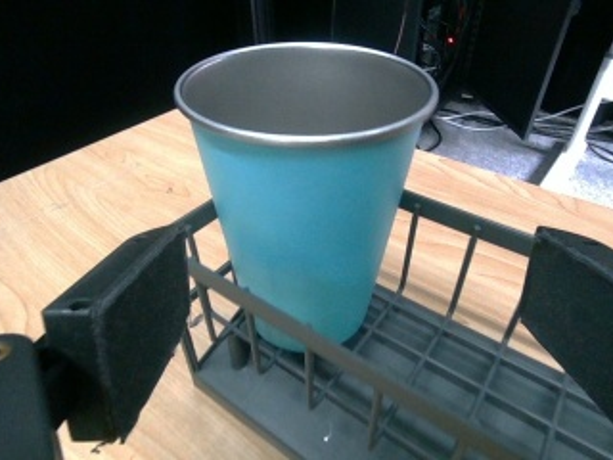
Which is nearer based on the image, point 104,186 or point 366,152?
point 366,152

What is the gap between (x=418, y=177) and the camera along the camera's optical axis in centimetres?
39.0

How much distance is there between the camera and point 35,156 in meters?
1.056

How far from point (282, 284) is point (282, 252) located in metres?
0.018

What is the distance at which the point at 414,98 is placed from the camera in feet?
0.480

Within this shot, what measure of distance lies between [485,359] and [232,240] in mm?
130

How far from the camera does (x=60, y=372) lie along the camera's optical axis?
2.38 inches

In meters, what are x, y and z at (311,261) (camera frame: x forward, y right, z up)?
(0.141, 0.002, -0.011)

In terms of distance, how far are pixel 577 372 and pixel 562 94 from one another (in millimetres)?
2076

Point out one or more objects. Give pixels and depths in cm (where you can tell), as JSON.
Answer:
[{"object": "teal cup", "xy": [307, 192], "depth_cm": 11.8}, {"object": "basket", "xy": [443, 393]}]

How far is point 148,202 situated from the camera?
363 millimetres

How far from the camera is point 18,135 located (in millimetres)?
1007

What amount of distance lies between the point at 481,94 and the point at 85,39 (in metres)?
1.494

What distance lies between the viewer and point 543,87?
4.460 feet

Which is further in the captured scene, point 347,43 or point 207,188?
point 347,43

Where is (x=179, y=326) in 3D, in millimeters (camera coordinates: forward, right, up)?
(87, -26, -20)

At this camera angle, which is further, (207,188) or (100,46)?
(100,46)

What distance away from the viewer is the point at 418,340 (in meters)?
0.202
